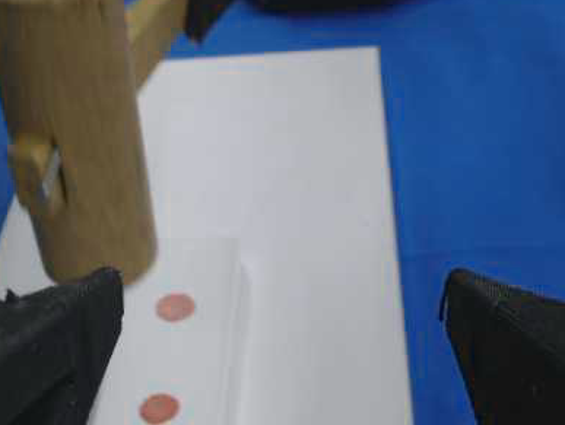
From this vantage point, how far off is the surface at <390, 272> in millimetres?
475
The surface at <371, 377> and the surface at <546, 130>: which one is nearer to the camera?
surface at <371, 377>
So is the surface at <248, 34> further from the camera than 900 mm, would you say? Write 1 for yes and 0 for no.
0
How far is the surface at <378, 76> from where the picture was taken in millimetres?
614
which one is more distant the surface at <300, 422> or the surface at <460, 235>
surface at <460, 235>
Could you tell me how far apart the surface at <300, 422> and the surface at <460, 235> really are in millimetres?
148
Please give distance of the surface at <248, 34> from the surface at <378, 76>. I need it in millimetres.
113
